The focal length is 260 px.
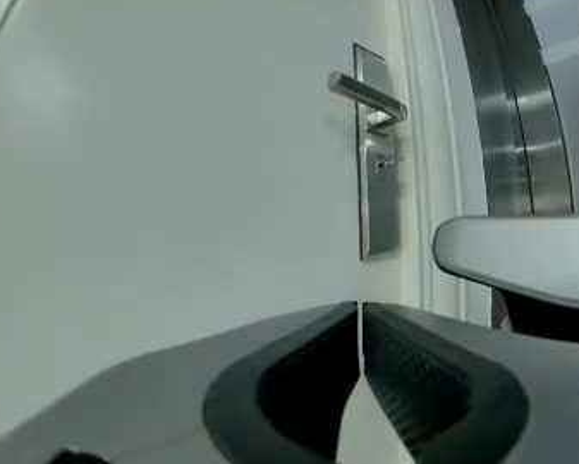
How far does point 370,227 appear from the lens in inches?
12.94

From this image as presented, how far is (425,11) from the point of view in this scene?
0.35 metres

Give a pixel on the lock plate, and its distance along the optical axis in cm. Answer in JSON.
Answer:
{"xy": [375, 181], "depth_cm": 33.0}

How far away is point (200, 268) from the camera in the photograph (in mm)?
243

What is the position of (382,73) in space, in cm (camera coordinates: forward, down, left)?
(34.7, -25.7, -14.1)

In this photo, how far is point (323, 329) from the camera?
92mm

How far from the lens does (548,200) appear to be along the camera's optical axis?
0.42m

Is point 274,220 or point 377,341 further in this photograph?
point 274,220

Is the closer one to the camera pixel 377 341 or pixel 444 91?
pixel 377 341

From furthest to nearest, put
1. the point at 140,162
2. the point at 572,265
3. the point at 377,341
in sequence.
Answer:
the point at 140,162, the point at 377,341, the point at 572,265

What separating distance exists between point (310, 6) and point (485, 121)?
502 mm

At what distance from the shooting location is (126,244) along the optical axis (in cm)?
21.4

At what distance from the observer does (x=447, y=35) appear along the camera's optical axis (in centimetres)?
42.1

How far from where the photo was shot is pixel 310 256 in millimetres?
297

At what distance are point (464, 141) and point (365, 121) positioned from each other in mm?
275

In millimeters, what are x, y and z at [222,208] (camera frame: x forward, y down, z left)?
(251, -21, 64)

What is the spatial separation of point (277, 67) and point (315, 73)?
56 millimetres
